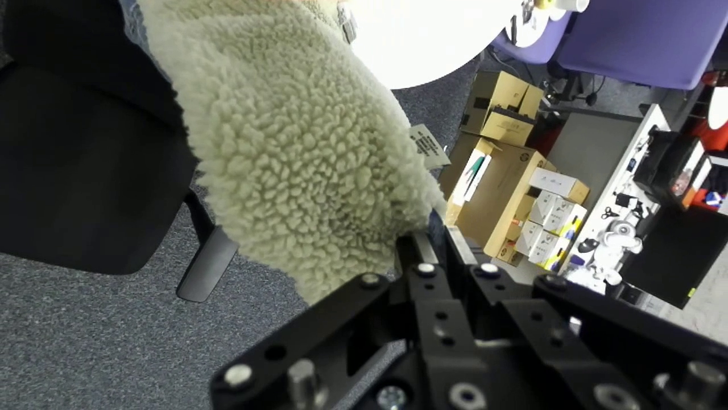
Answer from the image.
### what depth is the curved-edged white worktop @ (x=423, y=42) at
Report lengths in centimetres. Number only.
99.0

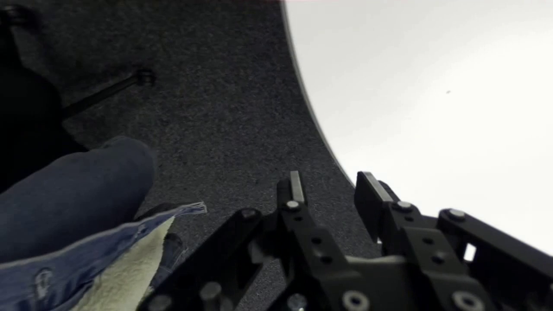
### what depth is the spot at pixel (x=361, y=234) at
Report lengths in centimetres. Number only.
144.8

